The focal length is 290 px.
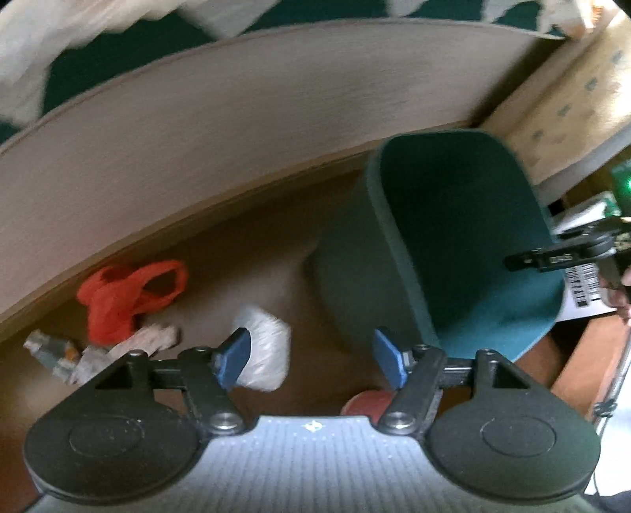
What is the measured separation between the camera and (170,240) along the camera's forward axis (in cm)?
43.5

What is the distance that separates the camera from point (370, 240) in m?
0.22

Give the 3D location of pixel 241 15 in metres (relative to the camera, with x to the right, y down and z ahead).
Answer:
(-0.053, -0.180, 0.156)

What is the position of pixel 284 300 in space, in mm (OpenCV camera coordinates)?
(-46, 64, 465)

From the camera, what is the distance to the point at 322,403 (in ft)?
1.44

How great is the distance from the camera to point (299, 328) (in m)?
0.46

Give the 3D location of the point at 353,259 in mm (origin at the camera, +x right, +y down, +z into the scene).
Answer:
(37, 0, 275)

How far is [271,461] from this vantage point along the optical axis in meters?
0.05

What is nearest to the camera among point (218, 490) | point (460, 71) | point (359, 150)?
point (218, 490)

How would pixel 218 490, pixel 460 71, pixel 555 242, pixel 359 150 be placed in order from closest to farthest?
pixel 218 490 < pixel 555 242 < pixel 460 71 < pixel 359 150

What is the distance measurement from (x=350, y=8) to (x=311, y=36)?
0.05m

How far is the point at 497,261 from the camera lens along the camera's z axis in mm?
344

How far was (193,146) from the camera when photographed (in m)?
0.29

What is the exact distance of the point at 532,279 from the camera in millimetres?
291

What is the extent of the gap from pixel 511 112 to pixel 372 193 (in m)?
0.57

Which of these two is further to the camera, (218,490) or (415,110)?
(415,110)

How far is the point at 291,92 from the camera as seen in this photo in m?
0.29

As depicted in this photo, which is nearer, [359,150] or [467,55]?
[467,55]

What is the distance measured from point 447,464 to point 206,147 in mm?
342

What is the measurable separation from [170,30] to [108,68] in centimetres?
5.1

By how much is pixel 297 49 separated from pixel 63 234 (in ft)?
1.11

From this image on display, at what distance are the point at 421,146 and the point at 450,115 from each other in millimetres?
428

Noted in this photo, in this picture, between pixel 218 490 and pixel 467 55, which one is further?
pixel 467 55
